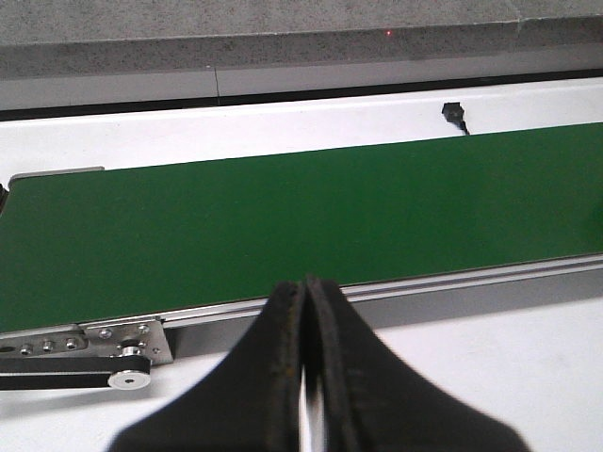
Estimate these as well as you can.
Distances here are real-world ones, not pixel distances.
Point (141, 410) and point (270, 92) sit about 15.6 inches from each other.
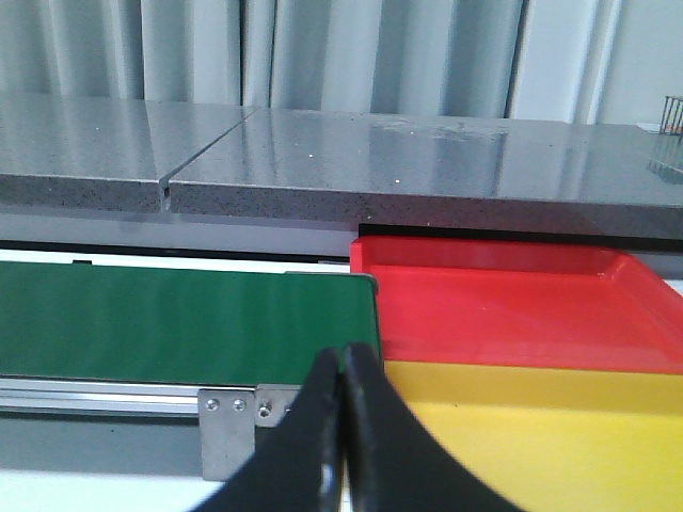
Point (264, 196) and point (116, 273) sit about 8.1 inches from each other.
